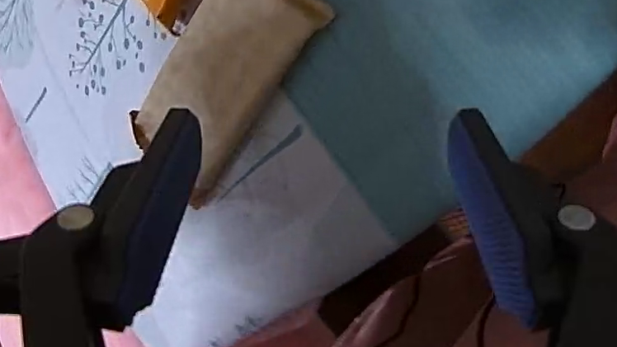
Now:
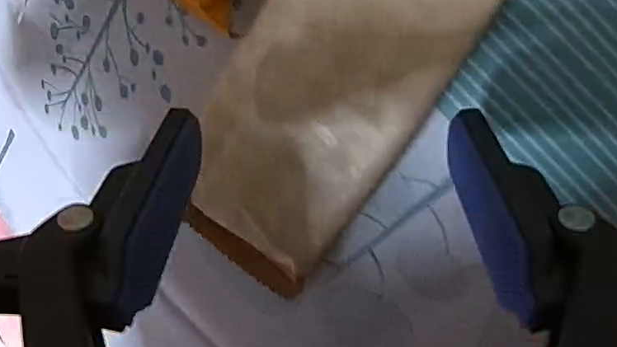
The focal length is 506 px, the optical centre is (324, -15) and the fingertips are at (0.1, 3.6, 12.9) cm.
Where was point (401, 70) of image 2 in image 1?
[255, 64]
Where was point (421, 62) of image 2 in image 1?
[267, 61]
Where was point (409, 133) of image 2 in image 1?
[262, 103]
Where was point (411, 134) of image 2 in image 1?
[264, 104]
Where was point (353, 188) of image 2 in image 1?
[229, 136]
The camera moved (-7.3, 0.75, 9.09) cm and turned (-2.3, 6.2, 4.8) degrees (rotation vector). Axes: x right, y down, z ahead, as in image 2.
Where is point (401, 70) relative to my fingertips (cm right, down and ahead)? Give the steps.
In image 1: (255, 64)
Lens distortion: small
With the camera's turn undone = (255, 64) rotated by (2.3, -6.2, -4.8) degrees = (205, 53)
Shift in x = 205 - 401 = -196 px
Pixels from centre = 205 - 324 = -119 px
Depth = (focal length × move right - pixels from centre × move ahead) / shift = (506 × (-7.3) - (-119) × 9.09) / (-196) = (-3693.8 - (-1081.71)) / (-196) = -2612.09 / (-196) = 13.3 cm
Right of the camera = (x - centre x) × depth / focal length = (401 - 324) × 13.3 / 506 = 2.0 cm
Down from the camera = (y - centre y) × depth / focal length = (70 - (-15)) × 13.3 / 506 = 2.2 cm
Offset = (right, down, depth) - fingertips = (2.0, 2.2, 13.3) - (0.1, 3.6, 12.9) = (1.9, -1.4, 0.4) cm
Between the fingers? maybe
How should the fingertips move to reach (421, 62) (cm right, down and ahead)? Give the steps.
In image 1: (267, 61)
Lens distortion: small
With the camera's turn undone = (267, 61) rotated by (2.3, -6.2, -4.8) degrees = (217, 48)
Shift in x = 217 - 421 = -204 px
Pixels from centre = 217 - 324 = -107 px
Depth = (focal length × move right - pixels from centre × move ahead) / shift = (506 × (-7.3) - (-107) × 9.09) / (-204) = (-3693.8 - (-972.63)) / (-204) = -2721.17 / (-204) = 13.3 cm
Right of the camera = (x - centre x) × depth / focal length = (421 - 324) × 13.3 / 506 = 2.5 cm
Down from the camera = (y - centre y) × depth / focal length = (62 - (-15)) × 13.3 / 506 = 2.0 cm
Offset = (right, down, depth) - fingertips = (2.5, 2.0, 13.3) - (0.1, 3.6, 12.9) = (2.4, -1.6, 0.4) cm
Between the fingers? maybe
